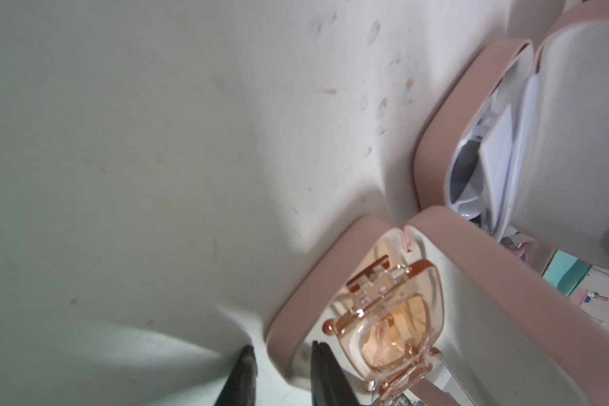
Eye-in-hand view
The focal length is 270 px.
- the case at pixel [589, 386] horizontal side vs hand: Right
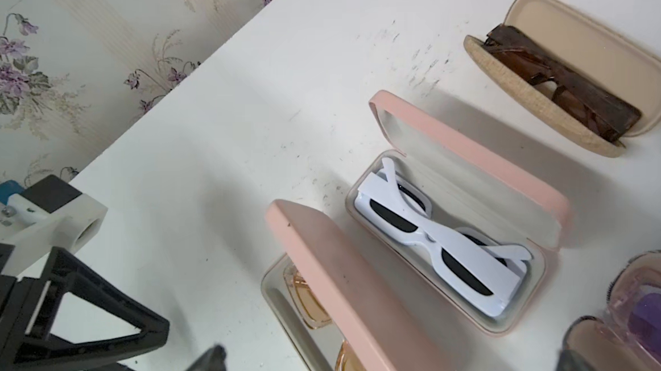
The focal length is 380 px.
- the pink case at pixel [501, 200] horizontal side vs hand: Right
